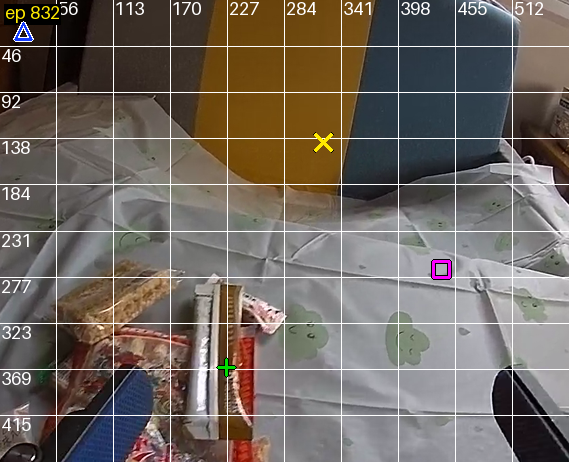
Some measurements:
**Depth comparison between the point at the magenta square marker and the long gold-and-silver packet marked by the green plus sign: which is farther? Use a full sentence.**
Between the long gold-and-silver packet marked by the green plus sign and the point at the magenta square marker, the one that lies farther from the camera is the point at the magenta square marker.

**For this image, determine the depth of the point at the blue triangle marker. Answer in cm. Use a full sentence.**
The range from the camera to the point at the blue triangle marker is 121.7 cm.

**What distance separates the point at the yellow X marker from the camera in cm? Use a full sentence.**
The point at the yellow X marker is at a depth of 96.9 cm.

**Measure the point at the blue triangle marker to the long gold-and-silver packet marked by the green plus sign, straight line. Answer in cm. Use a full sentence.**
The direct distance between the point at the blue triangle marker and the long gold-and-silver packet marked by the green plus sign works out to 158.5 cm.

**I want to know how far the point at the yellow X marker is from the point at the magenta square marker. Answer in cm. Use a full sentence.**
The actual distance between the point at the yellow X marker and the point at the magenta square marker is close to 56.7 cm.

